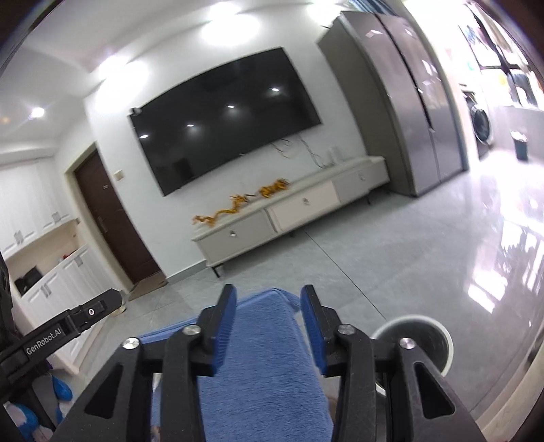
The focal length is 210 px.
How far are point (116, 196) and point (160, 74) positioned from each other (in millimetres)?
1612

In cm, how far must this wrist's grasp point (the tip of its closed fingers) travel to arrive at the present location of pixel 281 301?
37.4

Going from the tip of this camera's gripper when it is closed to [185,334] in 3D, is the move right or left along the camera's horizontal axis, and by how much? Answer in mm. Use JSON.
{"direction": "left", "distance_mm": 33}

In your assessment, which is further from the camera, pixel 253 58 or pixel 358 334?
pixel 253 58

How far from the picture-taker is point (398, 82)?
42.03 inches

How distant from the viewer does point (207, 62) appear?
1.357 metres

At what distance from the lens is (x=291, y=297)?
554mm

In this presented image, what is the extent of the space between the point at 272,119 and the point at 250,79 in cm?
43.2

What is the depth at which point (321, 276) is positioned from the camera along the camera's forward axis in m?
1.217

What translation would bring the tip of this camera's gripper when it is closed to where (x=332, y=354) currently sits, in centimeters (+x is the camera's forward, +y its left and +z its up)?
(-6.3, -2.3, -0.7)

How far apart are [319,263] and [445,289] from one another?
0.820 meters

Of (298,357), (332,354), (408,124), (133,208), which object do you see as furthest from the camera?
(133,208)

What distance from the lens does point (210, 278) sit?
1789 millimetres

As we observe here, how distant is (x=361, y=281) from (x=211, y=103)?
1724mm

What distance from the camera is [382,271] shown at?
1.011m

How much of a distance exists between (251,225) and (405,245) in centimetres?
112.8

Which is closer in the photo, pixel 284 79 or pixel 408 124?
pixel 408 124

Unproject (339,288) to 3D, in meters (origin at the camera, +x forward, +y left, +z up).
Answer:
(1.065, -0.382, -0.281)

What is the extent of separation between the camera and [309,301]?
0.319 ft

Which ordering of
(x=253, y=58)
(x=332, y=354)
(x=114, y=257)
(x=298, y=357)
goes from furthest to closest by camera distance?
(x=114, y=257) > (x=253, y=58) > (x=298, y=357) > (x=332, y=354)

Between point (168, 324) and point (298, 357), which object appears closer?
point (298, 357)

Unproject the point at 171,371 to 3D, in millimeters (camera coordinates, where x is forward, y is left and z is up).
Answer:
(51, 31, -43)

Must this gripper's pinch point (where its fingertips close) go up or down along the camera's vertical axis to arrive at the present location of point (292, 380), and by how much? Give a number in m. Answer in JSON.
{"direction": "down", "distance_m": 0.195}

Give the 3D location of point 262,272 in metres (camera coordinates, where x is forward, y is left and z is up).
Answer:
(1.536, 0.041, -0.263)

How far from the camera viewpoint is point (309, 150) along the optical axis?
1.773m

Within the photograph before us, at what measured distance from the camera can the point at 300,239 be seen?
1.743 meters

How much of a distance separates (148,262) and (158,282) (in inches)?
17.51
